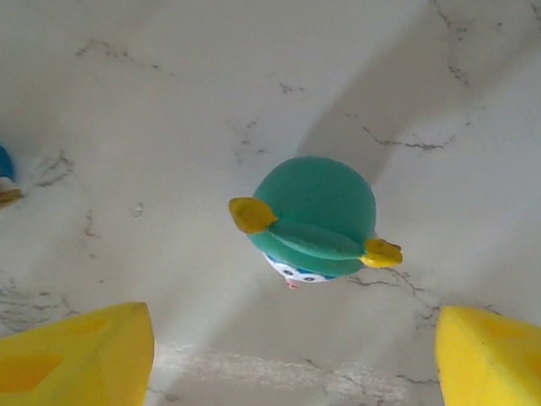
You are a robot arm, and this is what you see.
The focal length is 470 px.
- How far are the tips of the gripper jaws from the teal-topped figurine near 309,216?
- About 2.3 centimeters from the teal-topped figurine near 309,216.
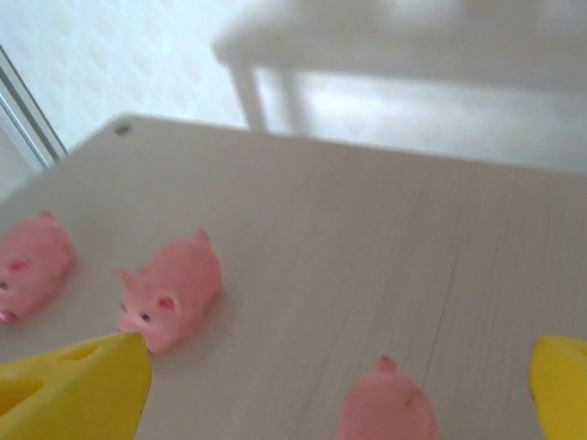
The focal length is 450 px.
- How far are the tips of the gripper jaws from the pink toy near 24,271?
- About 16.5 centimeters from the pink toy near 24,271.
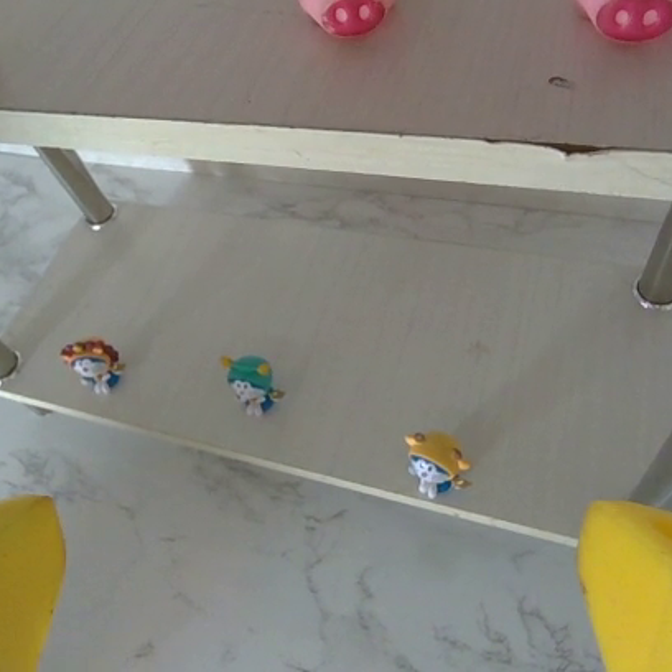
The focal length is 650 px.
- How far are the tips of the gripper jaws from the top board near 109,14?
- About 20.4 centimeters from the top board near 109,14.
